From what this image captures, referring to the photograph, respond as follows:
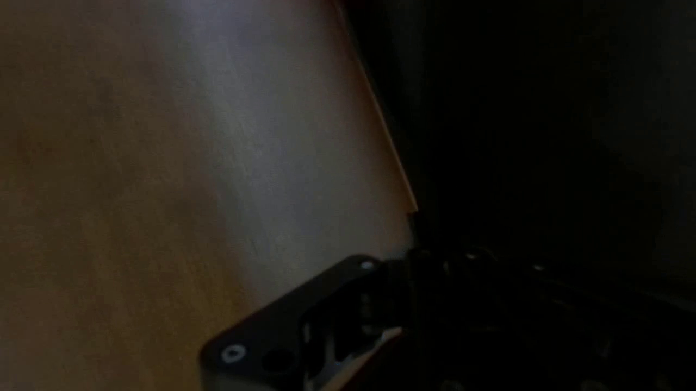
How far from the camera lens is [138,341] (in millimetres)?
230

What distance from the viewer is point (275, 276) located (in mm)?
279

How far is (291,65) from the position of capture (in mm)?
315

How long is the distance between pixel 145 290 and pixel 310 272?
0.356ft

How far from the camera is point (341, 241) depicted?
312mm

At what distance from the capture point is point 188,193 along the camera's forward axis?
25.7 centimetres

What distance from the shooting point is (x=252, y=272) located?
27.1cm

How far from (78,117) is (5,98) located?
0.03m

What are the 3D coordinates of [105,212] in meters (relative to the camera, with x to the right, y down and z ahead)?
(-0.143, 0.009, 0.232)

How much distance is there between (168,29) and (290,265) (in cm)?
18.2

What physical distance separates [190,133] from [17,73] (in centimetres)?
9.4

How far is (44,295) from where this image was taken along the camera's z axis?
0.694 feet

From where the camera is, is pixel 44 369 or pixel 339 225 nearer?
pixel 44 369

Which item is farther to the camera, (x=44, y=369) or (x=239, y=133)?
(x=239, y=133)

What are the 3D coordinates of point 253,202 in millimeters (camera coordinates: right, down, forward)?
(-68, 4, 279)

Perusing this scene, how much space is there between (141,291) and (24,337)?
0.06 m

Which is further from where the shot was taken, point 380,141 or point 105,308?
point 380,141

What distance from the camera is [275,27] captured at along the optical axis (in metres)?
0.31

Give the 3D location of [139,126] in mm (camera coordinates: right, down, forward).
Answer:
(-132, -44, 249)

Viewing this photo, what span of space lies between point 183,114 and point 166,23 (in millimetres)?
65

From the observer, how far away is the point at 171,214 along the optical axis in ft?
0.82
